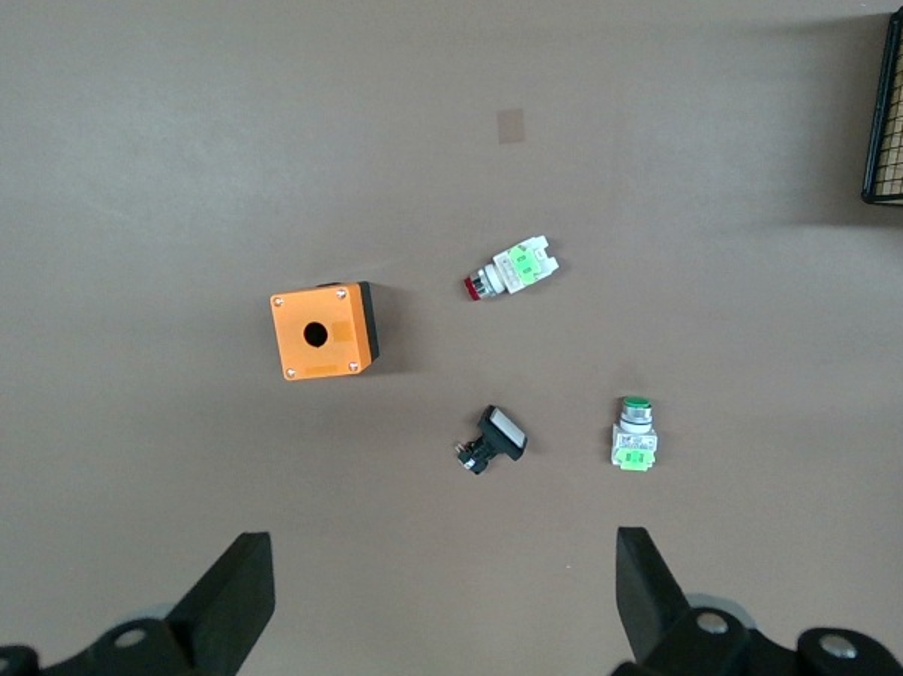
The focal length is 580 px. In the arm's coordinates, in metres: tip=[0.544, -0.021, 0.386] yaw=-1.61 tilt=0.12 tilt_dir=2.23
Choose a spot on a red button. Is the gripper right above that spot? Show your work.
Red button: pixel (511, 269)
Going straight down, the gripper lands at: (514, 317)
Offset right in the picture ≈ -0.001 m
Offset up in the picture ≈ 0.048 m
Picture right, in the arm's axes = (cos(yaw), sin(yaw)) = (cos(-1.61), sin(-1.61)) = (-0.039, -0.999)
Picture up, in the arm's axes = (-sin(yaw), cos(yaw)) = (0.999, -0.039)
Move = offset right * picture right + offset up * picture up = -0.001 * (-0.039, -0.999) + 0.048 * (0.999, -0.039) = (0.048, -0.001) m
Target = tip + move = (0.544, -0.021) + (0.048, -0.001) = (0.592, -0.022) m
Length of the move = sqrt(0.048^2 + (-0.001)^2) = 0.048 m
Lined up (within 0.02 m)? 0.048 >= 0.02, so no
